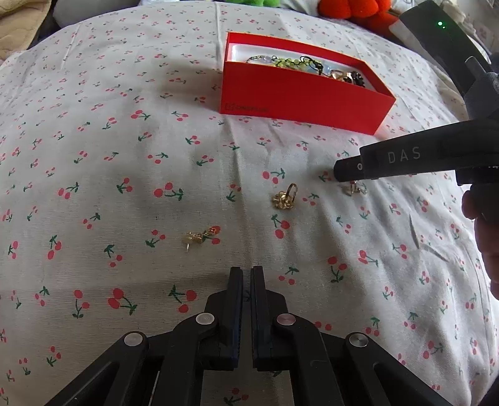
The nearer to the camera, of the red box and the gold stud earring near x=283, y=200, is the gold stud earring.
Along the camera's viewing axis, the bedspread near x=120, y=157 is 6 inches out.
